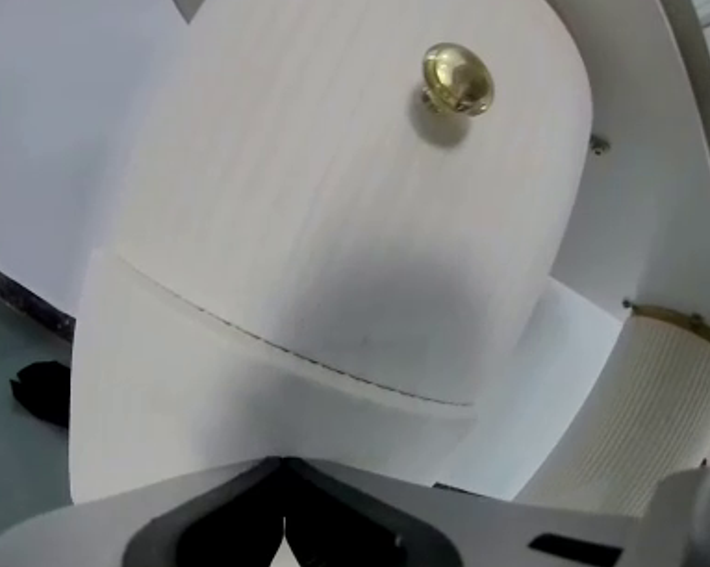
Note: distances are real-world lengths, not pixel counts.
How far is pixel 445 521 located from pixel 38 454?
0.673 meters

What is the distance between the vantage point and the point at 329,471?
0.300 ft

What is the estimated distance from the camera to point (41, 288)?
0.519 m

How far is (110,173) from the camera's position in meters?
0.546

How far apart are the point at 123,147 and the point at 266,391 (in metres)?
0.829

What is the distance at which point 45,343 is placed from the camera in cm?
47.9

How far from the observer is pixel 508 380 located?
747 mm

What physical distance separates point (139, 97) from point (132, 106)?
1.27 inches

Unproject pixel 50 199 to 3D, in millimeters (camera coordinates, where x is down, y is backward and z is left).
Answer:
(-297, -512, 860)

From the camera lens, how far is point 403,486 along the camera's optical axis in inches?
3.15

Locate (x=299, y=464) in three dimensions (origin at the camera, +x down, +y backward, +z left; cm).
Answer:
(7.1, -9.4, 1.9)

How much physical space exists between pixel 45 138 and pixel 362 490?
1150mm

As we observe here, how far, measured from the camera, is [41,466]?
0.756 feet

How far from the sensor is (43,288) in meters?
0.521

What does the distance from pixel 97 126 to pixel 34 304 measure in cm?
59.8

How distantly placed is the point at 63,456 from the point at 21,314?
62.7 cm

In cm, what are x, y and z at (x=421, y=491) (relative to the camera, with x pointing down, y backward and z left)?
(6.3, -7.5, -2.4)

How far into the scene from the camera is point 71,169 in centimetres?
52.1
